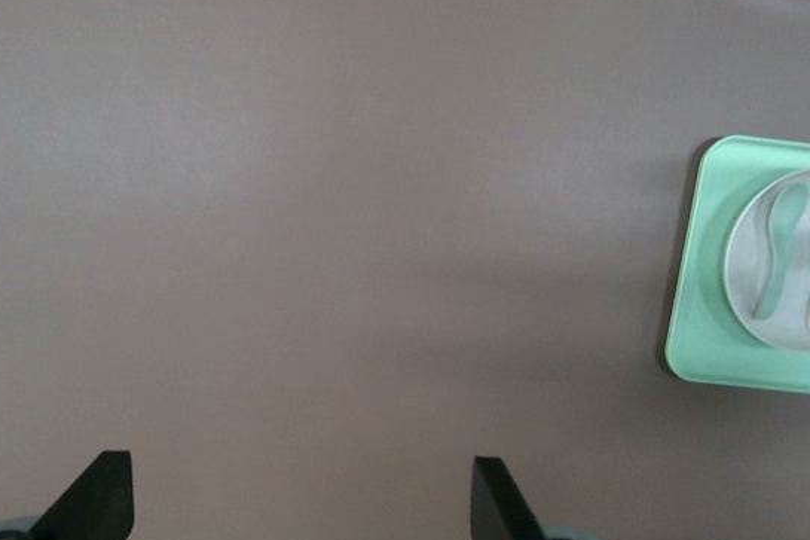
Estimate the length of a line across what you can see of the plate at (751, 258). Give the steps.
Real span ≈ 16.5 cm
Edges: (766, 186), (766, 344)
Span in the image = 344 - 186 = 158 px
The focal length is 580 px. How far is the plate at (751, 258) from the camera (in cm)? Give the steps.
Depth = focal length × real span / span in the image = 580 × 16.5 / 158 = 60.6 cm
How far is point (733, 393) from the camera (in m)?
0.636
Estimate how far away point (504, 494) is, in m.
0.129
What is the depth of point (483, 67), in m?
0.588
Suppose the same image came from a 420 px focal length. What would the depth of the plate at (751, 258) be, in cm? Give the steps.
Depth = focal length × real span / span in the image = 420 × 16.5 / 158 = 43.9 cm
